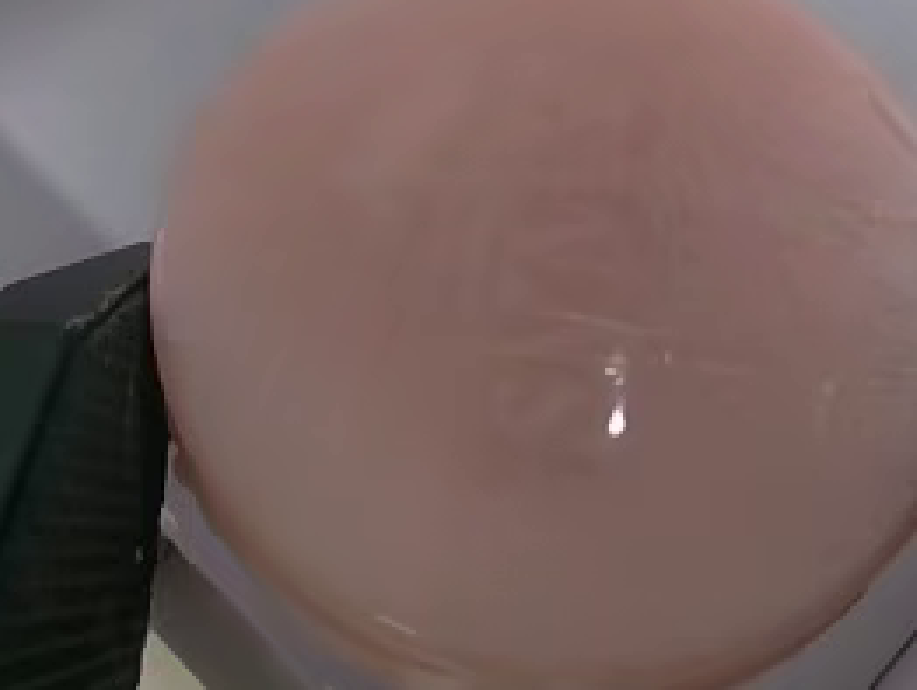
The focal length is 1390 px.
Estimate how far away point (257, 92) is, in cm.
9.8
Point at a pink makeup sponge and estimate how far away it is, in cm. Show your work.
Position in the image: (561, 302)
Edge pixels: (259, 49), (865, 585)
Apparent size = sqrt((865 - 259)^2 + (585 - 49)^2) = 809 px
Real size: about 5.4 cm
Depth = focal length * real size / apparent size = 1390 * 5.4 / 809 = 9.3 cm
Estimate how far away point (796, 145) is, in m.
0.091
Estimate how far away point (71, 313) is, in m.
0.087
